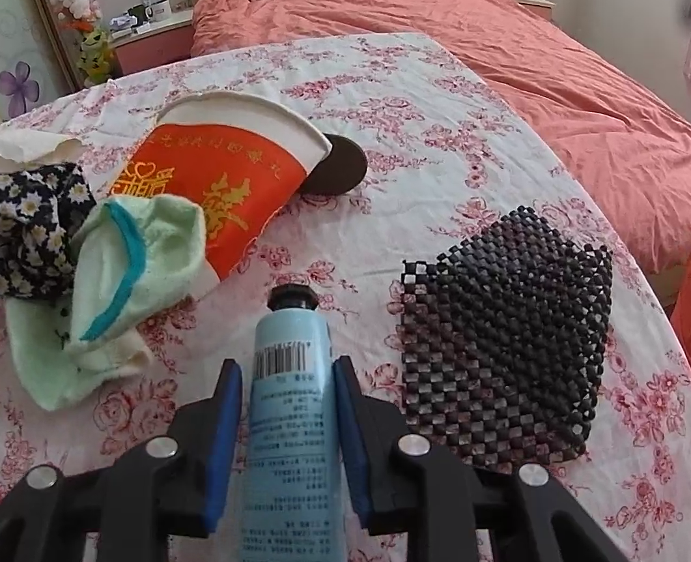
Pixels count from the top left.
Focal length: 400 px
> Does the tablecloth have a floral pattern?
Yes, it does.
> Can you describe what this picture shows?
A gripper is around a light blue tube over a flower-patterned tablecloth, with a red and white paper cup, some cloths and a black woven-looking mat nearby and a pink bed behind.
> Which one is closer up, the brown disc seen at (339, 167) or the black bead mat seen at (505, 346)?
the black bead mat
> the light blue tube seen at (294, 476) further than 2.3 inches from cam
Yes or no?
yes
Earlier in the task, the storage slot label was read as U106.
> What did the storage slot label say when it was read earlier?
The storage slot label said U106.
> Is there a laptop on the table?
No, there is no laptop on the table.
